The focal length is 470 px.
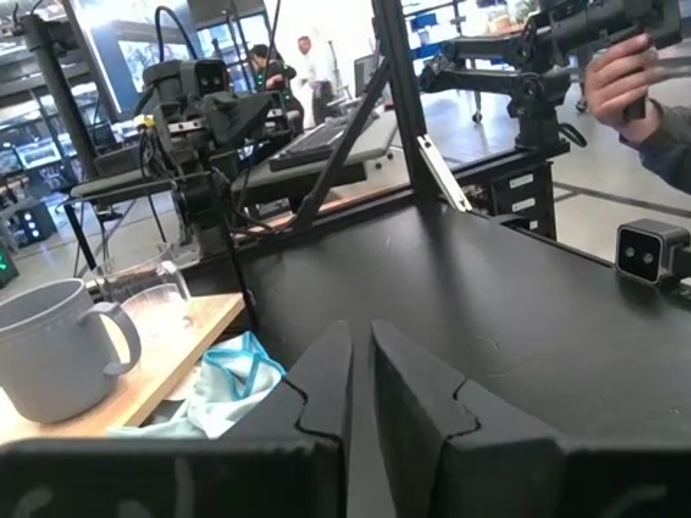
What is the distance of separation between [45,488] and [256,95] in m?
0.535

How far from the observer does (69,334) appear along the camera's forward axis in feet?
1.095

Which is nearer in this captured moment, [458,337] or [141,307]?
[458,337]

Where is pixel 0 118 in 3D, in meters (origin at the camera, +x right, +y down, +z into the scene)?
(-3.595, -1.466, 4.622)

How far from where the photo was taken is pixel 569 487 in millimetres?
37

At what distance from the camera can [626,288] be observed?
0.420m

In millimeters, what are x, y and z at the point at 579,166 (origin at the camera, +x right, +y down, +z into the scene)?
(1787, -711, 3673)

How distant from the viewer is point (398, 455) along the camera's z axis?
0.264ft

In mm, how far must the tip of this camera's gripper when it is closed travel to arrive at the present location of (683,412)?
275

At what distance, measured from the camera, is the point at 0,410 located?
0.391 meters

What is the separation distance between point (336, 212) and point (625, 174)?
3161 millimetres

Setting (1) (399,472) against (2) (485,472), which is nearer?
(2) (485,472)

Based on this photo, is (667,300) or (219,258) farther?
(219,258)

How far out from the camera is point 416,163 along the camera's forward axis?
2.611 ft

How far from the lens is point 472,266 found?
530mm

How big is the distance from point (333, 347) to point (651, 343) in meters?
0.345

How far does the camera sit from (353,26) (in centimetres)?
401.0

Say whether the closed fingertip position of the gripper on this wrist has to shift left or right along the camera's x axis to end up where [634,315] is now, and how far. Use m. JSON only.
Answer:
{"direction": "right", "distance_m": 0.225}

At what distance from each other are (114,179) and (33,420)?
921 millimetres

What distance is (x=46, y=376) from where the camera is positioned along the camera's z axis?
0.330 m

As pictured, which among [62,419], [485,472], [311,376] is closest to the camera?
[485,472]

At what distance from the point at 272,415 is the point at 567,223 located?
3022 mm

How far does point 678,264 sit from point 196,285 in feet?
1.864

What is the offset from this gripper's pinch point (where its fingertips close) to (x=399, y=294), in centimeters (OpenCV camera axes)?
(5.4, 1.8, 40.0)

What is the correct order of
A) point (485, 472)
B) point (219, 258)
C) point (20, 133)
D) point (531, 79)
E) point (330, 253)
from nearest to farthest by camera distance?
1. point (485, 472)
2. point (330, 253)
3. point (219, 258)
4. point (531, 79)
5. point (20, 133)

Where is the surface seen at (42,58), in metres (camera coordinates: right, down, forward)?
(-0.756, -0.502, 1.115)

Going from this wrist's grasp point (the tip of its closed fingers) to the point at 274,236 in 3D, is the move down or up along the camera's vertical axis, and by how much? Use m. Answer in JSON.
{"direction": "up", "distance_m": 0.057}
